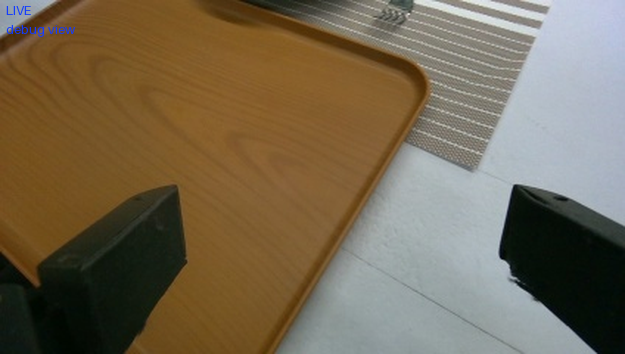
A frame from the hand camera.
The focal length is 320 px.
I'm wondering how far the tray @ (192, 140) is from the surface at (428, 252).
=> 17.9 centimetres
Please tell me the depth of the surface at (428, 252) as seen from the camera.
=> 18.9 centimetres
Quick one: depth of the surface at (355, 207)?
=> 20.2 centimetres
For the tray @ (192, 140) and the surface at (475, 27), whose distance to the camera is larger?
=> The surface at (475, 27)
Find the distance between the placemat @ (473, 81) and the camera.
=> 25.0 centimetres
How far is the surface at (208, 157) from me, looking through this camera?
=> 22.9 centimetres
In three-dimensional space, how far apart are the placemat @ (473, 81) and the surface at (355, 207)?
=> 14.5 centimetres
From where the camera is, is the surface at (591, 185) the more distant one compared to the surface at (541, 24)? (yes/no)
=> No
